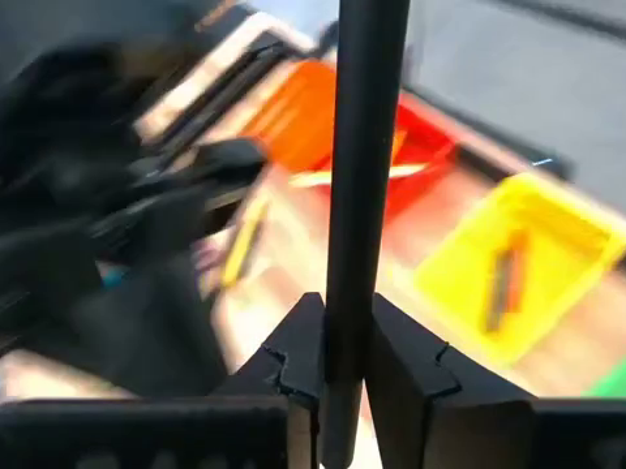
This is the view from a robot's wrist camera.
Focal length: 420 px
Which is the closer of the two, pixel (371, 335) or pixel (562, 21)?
pixel (371, 335)

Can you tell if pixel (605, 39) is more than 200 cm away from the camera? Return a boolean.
false

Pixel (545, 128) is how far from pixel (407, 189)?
116.7 cm

